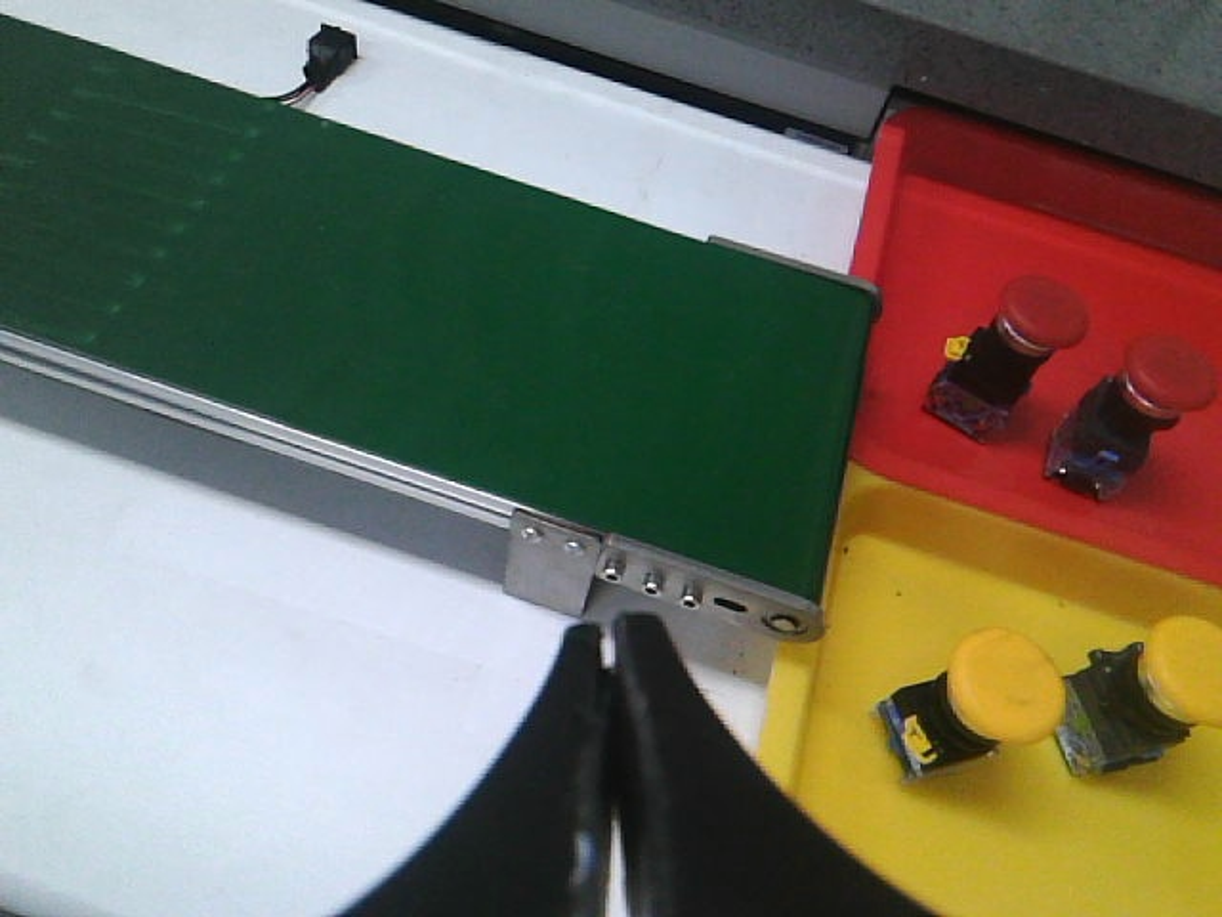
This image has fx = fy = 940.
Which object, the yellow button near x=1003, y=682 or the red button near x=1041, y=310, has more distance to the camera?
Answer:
The red button.
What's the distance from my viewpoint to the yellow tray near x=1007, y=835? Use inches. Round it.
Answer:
14in.
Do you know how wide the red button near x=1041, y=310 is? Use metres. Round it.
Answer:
0.04m.
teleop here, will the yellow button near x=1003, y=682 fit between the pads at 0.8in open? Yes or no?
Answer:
No.
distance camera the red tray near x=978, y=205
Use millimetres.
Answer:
538mm.
